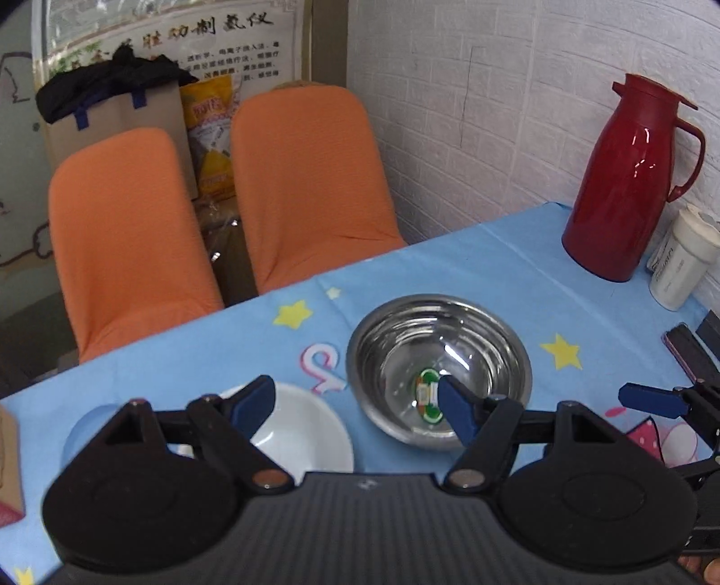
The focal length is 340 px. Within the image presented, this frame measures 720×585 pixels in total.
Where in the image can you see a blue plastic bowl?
[79, 438]

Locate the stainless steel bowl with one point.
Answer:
(438, 369)

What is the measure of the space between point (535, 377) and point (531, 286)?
0.137 metres

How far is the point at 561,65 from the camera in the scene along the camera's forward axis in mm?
411

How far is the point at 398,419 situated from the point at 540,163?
56.5 cm

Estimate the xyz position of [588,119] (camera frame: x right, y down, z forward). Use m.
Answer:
(0.368, -0.306, 0.421)

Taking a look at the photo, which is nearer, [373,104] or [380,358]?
[380,358]

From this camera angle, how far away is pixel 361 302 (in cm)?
34.5

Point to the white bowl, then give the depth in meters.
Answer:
(301, 431), 0.220 meters

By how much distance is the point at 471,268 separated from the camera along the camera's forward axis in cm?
39.3

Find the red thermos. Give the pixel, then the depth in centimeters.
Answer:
(630,179), 31.6 centimeters

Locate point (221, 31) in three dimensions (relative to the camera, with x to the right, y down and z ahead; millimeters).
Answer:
(-474, -839, 720)

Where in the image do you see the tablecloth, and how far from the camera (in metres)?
(495, 269), 0.395 metres

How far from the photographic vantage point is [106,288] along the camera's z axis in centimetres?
55.8

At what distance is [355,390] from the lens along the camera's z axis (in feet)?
0.729

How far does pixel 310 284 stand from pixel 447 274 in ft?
0.516

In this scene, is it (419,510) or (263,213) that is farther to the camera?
(263,213)

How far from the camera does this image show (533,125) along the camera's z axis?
52.6cm

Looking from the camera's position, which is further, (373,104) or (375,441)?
(373,104)

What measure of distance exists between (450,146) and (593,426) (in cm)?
80.0

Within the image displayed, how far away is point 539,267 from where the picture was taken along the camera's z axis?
15.94 inches

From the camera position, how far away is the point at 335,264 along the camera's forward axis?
786mm
